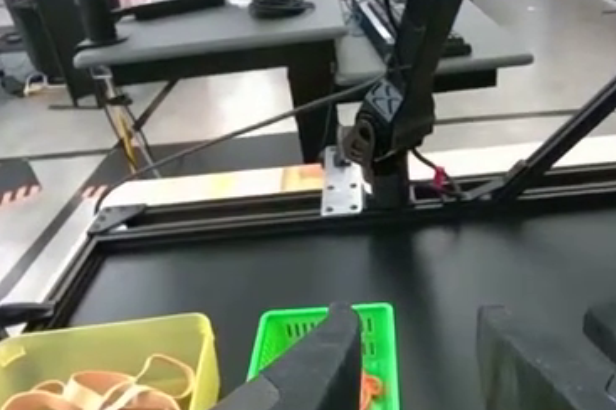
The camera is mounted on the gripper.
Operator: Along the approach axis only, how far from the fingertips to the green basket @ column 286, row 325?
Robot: 32.1 cm
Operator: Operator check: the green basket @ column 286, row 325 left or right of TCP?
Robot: left
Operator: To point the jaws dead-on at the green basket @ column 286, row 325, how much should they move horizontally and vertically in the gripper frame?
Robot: 8.5 cm left / 18.2 cm down
